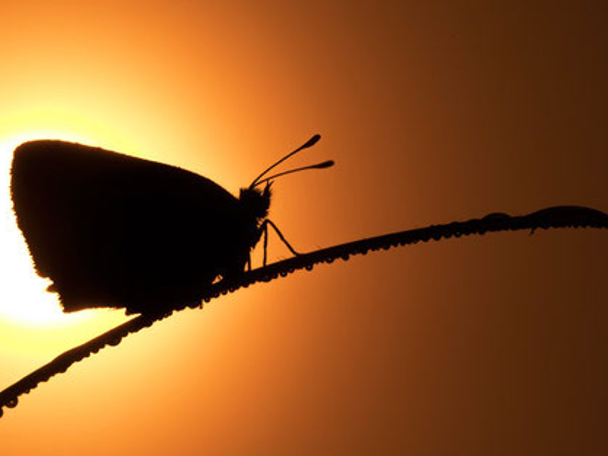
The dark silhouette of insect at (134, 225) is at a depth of 5 centimeters.
